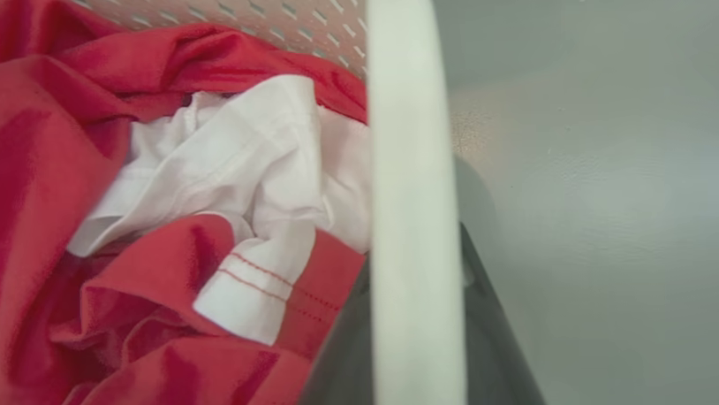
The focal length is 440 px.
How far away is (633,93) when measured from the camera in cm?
26.7

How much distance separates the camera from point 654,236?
0.252 metres

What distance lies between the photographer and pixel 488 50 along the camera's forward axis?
0.240m

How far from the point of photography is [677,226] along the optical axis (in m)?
0.249

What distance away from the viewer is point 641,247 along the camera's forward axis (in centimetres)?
25.2

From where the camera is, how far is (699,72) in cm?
25.2

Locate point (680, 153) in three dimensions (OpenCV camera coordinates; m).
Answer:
(0.209, -0.033, 0.254)

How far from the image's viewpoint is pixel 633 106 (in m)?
0.266

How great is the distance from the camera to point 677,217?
24.9 cm

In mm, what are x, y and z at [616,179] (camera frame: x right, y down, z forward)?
(167, -16, 262)

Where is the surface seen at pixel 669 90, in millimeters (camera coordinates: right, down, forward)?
(203, -75, 258)

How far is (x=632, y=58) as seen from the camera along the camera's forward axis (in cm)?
26.8
